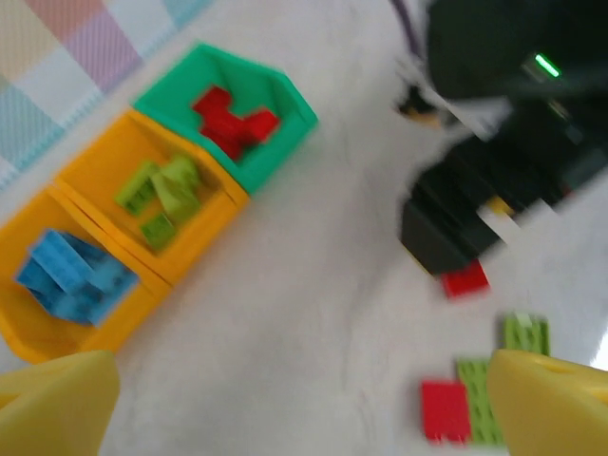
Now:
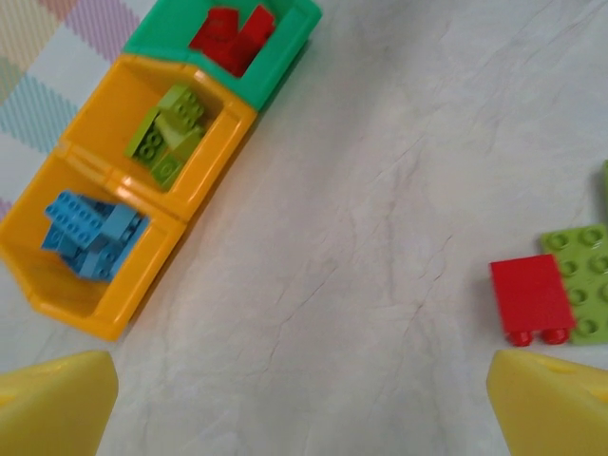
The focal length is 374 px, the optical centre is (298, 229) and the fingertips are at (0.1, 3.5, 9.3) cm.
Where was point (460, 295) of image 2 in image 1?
[395, 397]
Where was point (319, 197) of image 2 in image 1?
[295, 286]
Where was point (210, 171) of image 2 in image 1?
[203, 244]
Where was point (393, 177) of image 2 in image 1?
[357, 284]
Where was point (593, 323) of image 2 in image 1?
[481, 432]
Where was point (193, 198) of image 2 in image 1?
[184, 266]
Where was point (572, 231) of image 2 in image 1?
[477, 362]
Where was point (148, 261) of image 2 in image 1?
[132, 318]
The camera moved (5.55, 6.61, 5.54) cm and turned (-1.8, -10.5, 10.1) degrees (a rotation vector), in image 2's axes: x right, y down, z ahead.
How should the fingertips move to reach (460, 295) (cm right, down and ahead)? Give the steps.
Same point in image 1: (395, 397)
Lens distortion: small
Corrected for the turn = (395, 397) rotated by (1.8, 10.5, -10.1) degrees = (500, 368)
Disparity in y = 368 - 295 = 73 px
Pixels from centre = 368 - 229 = 139 px
Depth = (focal length * move down - pixels from centre * move ahead) / disparity = (374 * 6.61 - 139 * 5.54) / 73 = (2472.14 - 770.06) / 73 = 1702.08 / 73 = 23.3 cm
Right of the camera = (x - centre x) * depth / focal length = (460 - 298) * 23.3 / 374 = 10.1 cm
Down from the camera = (y - centre y) * depth / focal length = (295 - 229) * 23.3 / 374 = 4.1 cm
Offset = (right, down, depth) - fingertips = (10.1, 4.1, 23.3) - (0.1, 3.5, 9.3) = (10.0, 0.6, 14.0) cm
Would the fingertips close on that exact spot? no
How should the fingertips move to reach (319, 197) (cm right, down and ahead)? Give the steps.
Same point in image 1: (295, 286)
Lens distortion: small
Corrected for the turn = (295, 286) rotated by (1.8, 10.5, -10.1) degrees = (373, 269)
Disparity in y = 269 - 197 = 72 px
Pixels from centre = 269 - 229 = 40 px
Depth = (focal length * move down - pixels from centre * move ahead) / disparity = (374 * 6.61 - 40 * 5.54) / 72 = (2472.14 - 221.6) / 72 = 2250.54 / 72 = 31.3 cm
Right of the camera = (x - centre x) * depth / focal length = (319 - 298) * 31.3 / 374 = 1.8 cm
Down from the camera = (y - centre y) * depth / focal length = (197 - 229) * 31.3 / 374 = -2.7 cm
Offset = (right, down, depth) - fingertips = (1.8, -2.7, 31.3) - (0.1, 3.5, 9.3) = (1.7, -6.2, 22.0) cm
Would the fingertips close on that exact spot? no
